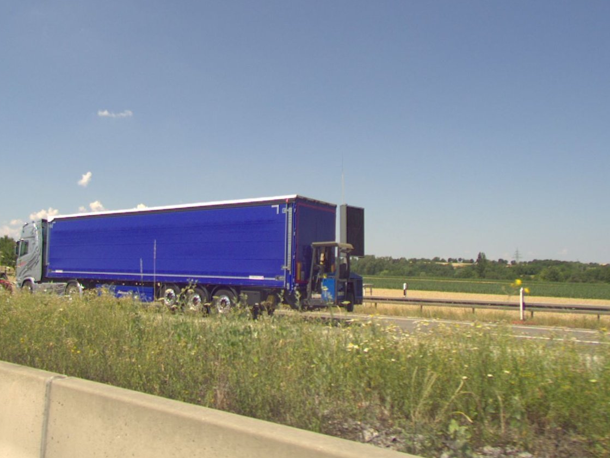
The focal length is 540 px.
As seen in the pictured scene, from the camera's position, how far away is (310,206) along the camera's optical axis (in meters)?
16.3

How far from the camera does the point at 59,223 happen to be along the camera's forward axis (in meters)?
23.0

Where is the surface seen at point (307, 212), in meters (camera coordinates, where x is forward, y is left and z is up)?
(16.34, -0.06, 0.46)

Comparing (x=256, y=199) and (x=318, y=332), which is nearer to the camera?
(x=318, y=332)

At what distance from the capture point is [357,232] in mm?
18089

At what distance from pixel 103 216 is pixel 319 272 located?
34.3 feet

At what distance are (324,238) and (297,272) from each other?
1260mm

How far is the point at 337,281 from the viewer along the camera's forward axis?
16188mm

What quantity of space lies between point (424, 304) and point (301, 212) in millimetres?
8886

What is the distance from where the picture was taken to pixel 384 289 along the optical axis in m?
16.9

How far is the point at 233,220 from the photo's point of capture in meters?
17.8

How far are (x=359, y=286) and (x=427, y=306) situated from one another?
8.02 m

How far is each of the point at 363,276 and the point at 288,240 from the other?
249cm

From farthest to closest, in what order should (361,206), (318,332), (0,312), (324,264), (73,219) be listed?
(73,219) > (361,206) > (324,264) > (318,332) > (0,312)

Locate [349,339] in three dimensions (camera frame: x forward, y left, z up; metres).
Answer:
(13.53, -1.06, -2.63)

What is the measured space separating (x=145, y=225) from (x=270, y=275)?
242 inches

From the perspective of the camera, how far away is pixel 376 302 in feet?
52.7

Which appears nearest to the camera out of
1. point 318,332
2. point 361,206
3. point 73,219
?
point 318,332

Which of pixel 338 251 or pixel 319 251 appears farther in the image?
pixel 338 251

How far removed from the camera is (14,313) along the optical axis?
19.6 ft

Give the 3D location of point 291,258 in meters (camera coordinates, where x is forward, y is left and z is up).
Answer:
(16.47, 0.39, -0.86)

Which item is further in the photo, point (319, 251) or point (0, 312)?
point (319, 251)

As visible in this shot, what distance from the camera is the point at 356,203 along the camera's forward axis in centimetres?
1802
